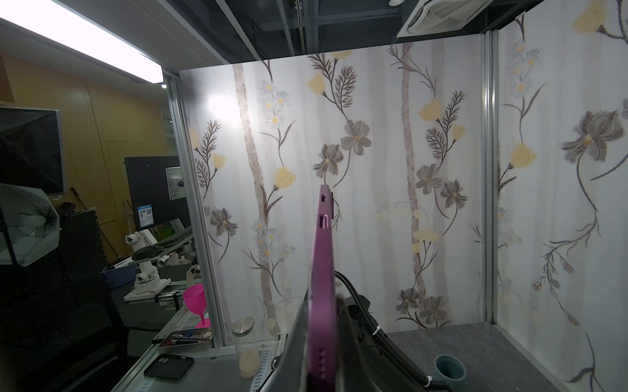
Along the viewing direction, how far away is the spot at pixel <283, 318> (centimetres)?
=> 85 cm
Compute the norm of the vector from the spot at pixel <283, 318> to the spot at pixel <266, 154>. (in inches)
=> 23 in
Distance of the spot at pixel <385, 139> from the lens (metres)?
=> 0.77 m
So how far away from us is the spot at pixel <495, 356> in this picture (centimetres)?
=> 68 cm
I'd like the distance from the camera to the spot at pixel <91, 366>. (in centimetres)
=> 118 cm
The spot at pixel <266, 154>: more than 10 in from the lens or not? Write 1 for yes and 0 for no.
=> 1
